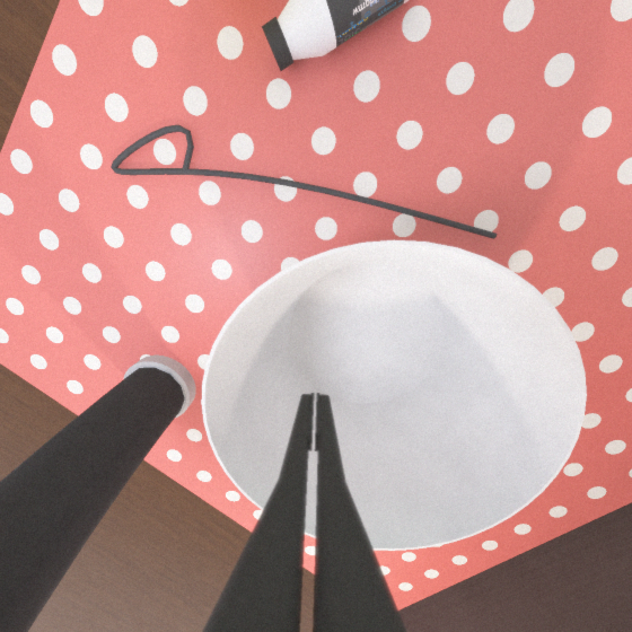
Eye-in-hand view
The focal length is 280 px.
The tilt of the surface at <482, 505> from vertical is 6 degrees.
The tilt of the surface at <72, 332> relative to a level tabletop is 0 degrees.
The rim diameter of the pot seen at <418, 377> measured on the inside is 0.253 m.
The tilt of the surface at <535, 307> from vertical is 6 degrees.
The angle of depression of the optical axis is 69 degrees.
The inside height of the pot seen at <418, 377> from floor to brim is 0.148 m.
